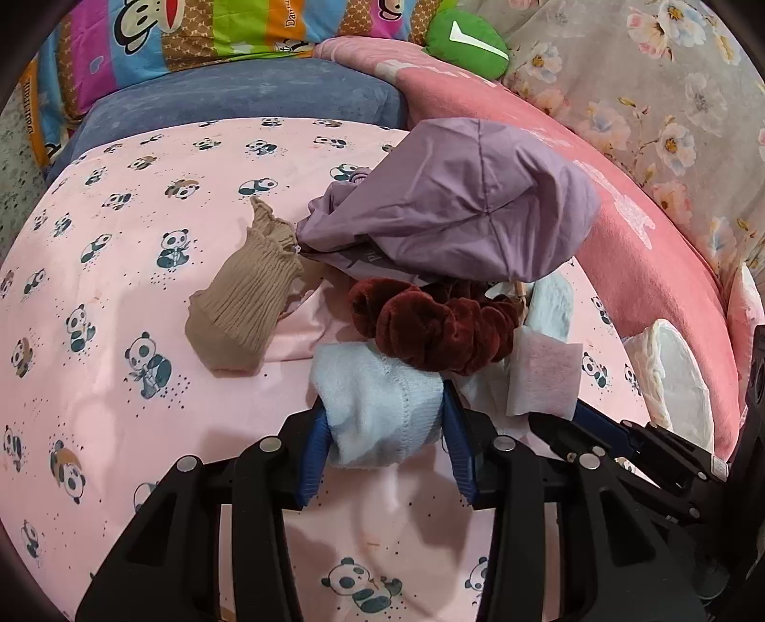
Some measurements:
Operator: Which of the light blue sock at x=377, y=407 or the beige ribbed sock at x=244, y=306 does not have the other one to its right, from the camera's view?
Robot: the light blue sock
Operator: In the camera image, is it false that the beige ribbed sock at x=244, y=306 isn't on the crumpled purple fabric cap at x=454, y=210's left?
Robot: yes
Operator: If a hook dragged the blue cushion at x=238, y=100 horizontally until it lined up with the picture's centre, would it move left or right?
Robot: right
